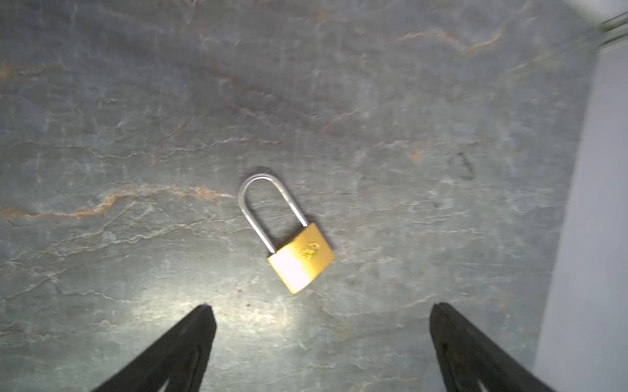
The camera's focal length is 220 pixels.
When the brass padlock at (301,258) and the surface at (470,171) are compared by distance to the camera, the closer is the brass padlock at (301,258).
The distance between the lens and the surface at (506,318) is 328 millimetres.
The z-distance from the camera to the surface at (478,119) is 300 millimetres.
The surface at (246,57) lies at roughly 216 millimetres from the camera.
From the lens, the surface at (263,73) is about 221 millimetres away.
